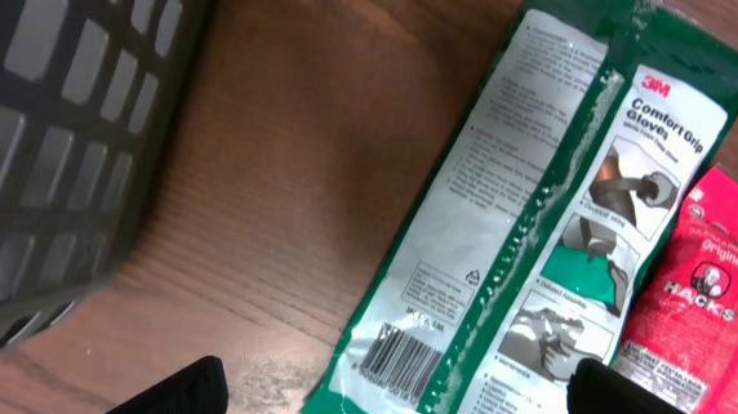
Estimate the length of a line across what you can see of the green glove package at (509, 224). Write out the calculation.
True span ≈ 12.7 cm
Endpoints: (429, 181), (634, 291)
Span in the image = √((634 − 429)² + (291 − 181)²) = 233 px
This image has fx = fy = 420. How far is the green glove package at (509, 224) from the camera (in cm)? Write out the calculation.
Distance = focal length × true span ÷ span in the image = 420 × 12.7 ÷ 233 = 22.9 cm
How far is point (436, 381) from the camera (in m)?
0.225
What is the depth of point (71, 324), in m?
0.229
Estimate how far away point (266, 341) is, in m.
0.234
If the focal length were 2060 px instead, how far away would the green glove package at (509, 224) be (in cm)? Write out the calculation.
Distance = focal length × true span ÷ span in the image = 2060 × 12.7 ÷ 233 = 112.3 cm
